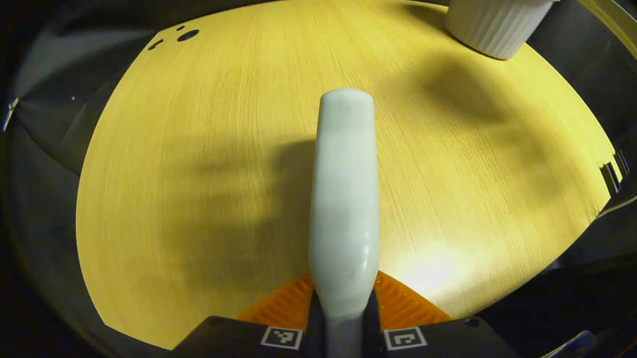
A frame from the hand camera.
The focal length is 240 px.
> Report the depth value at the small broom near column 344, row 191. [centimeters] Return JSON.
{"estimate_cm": 11.2}
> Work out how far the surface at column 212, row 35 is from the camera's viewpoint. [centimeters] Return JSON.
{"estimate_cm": 33.6}
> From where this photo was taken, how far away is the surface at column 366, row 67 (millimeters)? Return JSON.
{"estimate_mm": 276}
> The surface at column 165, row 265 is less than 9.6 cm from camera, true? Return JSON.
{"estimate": false}
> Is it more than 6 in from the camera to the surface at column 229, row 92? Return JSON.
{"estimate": true}
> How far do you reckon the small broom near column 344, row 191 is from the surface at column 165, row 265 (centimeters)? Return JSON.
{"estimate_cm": 21.2}
